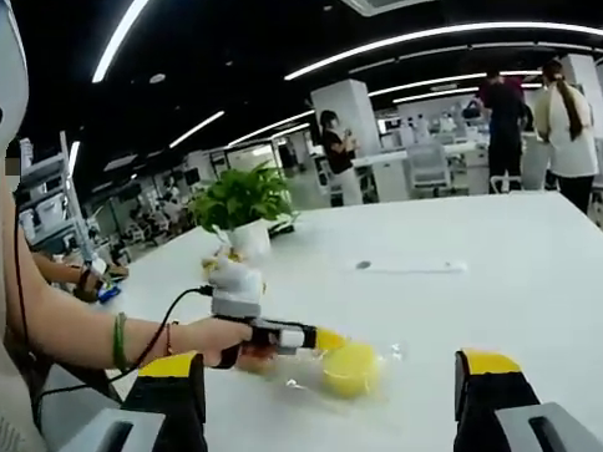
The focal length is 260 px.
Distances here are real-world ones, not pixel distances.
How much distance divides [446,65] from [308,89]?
128.65 inches

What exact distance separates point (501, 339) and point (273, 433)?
0.346m

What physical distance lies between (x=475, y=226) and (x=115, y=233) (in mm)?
6355

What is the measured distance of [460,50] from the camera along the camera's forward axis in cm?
371.5

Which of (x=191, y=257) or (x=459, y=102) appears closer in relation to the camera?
(x=191, y=257)

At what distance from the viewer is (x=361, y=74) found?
16.436ft

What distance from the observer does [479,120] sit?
14.628 feet

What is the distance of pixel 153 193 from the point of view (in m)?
5.484

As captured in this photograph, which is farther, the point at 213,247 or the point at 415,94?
the point at 415,94

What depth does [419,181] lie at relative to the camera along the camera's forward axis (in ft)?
9.735

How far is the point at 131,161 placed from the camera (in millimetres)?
5043

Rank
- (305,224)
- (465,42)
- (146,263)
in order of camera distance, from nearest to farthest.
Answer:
(305,224)
(146,263)
(465,42)

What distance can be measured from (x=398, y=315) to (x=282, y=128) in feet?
18.498

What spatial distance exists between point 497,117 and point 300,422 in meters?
2.920

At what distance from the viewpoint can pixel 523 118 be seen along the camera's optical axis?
1817 mm

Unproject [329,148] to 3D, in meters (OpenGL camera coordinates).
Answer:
(0.331, 0.954, -3.131)

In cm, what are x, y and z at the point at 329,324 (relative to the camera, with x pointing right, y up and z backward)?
(4.9, -18.1, -45.9)

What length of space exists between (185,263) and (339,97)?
196.78 inches

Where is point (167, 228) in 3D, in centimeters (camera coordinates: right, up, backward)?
(-294.2, -2.0, -524.1)

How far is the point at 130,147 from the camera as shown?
185.61 inches

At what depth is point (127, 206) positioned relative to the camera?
511.6 centimetres

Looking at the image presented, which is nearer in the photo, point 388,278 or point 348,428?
point 348,428

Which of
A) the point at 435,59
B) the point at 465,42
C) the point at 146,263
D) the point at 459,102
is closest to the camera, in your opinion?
the point at 146,263
